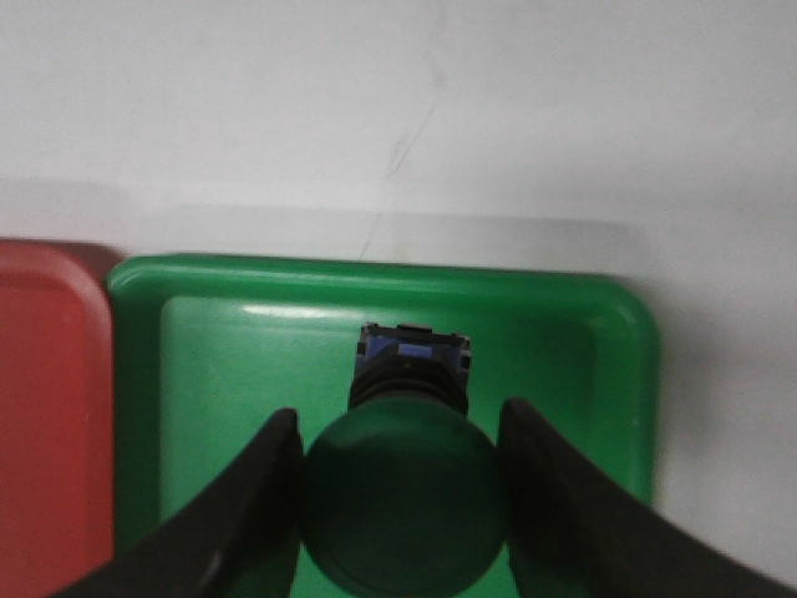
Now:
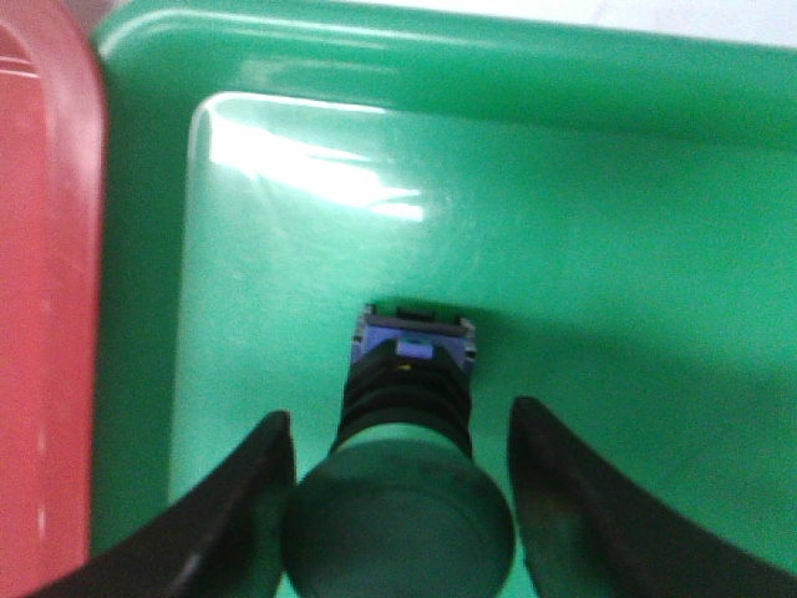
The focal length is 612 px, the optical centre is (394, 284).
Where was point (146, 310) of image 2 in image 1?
[140, 414]
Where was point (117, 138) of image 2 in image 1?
[122, 324]
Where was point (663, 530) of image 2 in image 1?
on the gripper
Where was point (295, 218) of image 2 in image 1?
[223, 354]
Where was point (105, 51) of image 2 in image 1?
[115, 283]
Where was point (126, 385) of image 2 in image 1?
[129, 458]
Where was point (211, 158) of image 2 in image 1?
[174, 325]
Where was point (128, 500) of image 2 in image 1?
[132, 529]
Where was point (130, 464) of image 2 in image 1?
[132, 506]
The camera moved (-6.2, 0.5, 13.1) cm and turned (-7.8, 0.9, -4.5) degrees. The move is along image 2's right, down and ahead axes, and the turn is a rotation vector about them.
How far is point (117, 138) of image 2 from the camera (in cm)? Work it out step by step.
In image 1: (122, 324)
Lens distortion: small
With the camera's turn undone = (122, 324) rotated by (7.8, -0.9, 4.5) degrees = (111, 219)
Parallax in y = 219 - 138 = 81 px
Pixels from centre = 219 - 284 = -65 px
Depth = (focal length * move down - pixels from centre * move ahead) / parallax = (612 * 0.5 - (-65) * 13.1) / 81 = (306 - (-851.5)) / 81 = 1157.5 / 81 = 14.3 cm
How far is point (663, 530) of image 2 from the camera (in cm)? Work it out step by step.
In image 1: it moves with the camera, so can't triangulate
Depth: about 7.5 cm
